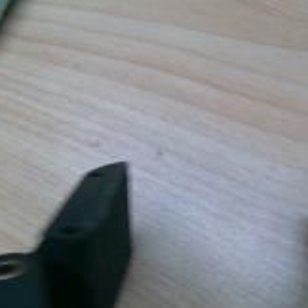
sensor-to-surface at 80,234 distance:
0.067 m
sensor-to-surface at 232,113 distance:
0.128 m
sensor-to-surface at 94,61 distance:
0.146 m
